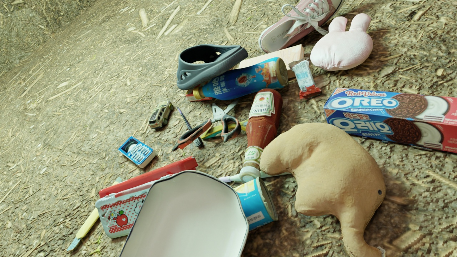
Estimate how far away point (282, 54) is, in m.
0.745
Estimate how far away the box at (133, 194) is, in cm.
62.9
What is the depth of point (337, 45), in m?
0.645
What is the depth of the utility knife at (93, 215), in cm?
69.0
